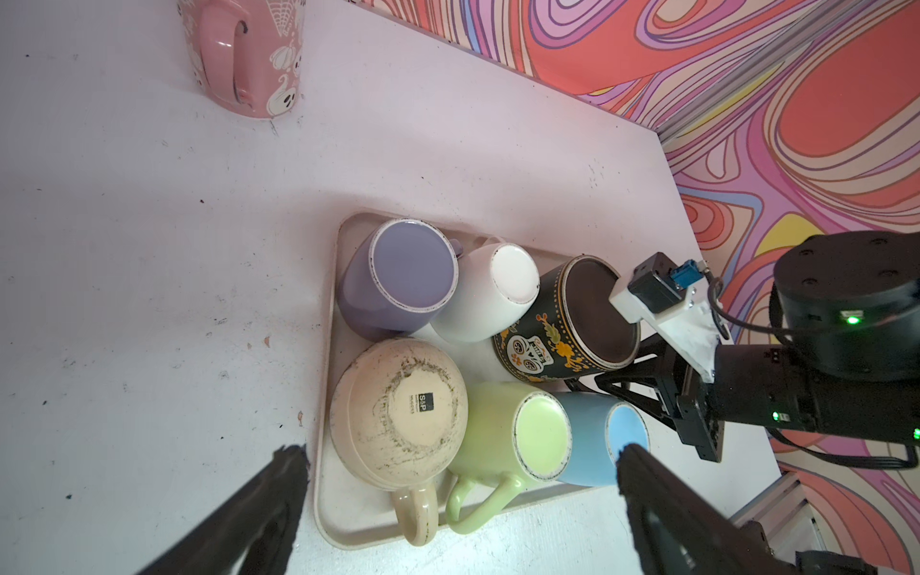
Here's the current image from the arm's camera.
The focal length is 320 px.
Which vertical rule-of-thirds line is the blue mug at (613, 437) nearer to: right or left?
Right

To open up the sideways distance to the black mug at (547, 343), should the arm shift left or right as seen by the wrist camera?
Left

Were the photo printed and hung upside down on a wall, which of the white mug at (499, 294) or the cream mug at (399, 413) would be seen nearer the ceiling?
The cream mug

